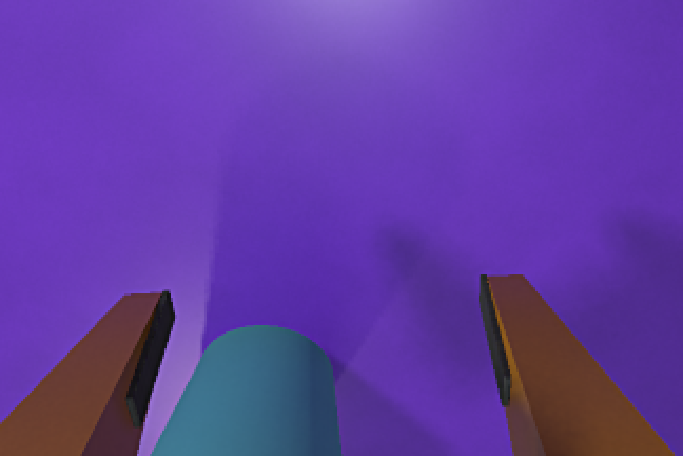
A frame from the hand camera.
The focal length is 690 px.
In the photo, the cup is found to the left of the gripper.
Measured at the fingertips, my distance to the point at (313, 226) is 0.114 m.
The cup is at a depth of 0.209 m.
